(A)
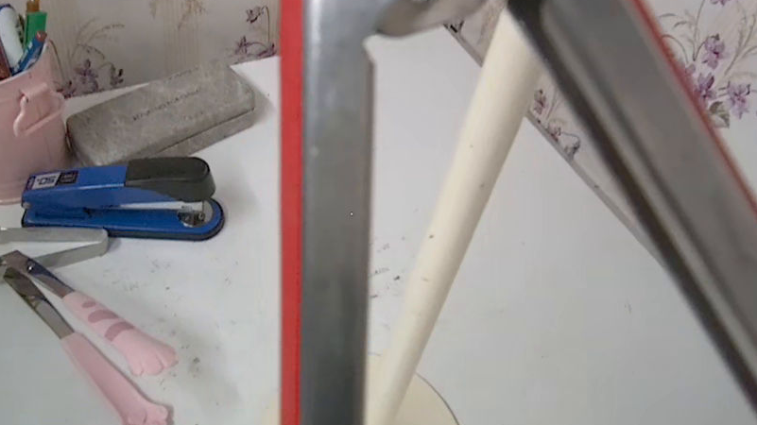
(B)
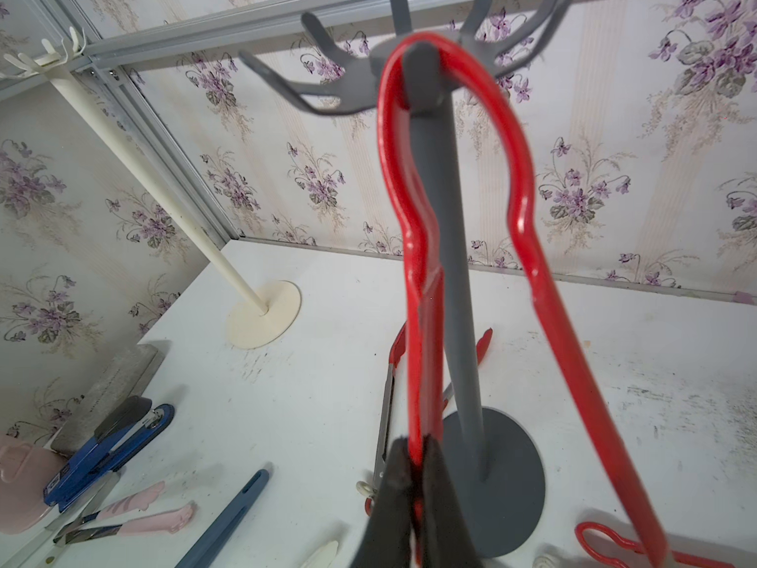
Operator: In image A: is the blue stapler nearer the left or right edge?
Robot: left
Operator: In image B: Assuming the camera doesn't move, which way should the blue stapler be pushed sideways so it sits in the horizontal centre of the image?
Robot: right
